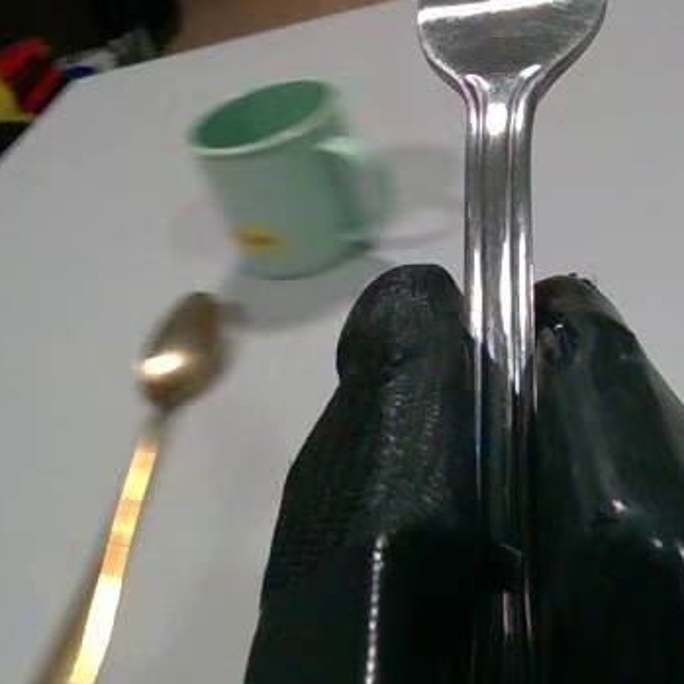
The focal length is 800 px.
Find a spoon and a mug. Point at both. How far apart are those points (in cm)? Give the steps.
Spoon: at (179, 367), depth ≈ 35.9 cm
Mug: at (300, 189), depth ≈ 37.5 cm
Gap across the image ≈ 9.6 cm
Depth gap = 37.5 − 35.9 = 1.6 cm
Distance = √(gap across the image² + depth gap²) = √(9.6² + 1.6²) = 9.7 cm
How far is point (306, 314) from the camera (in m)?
0.39
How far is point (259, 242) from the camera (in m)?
0.39
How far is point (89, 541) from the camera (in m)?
0.31
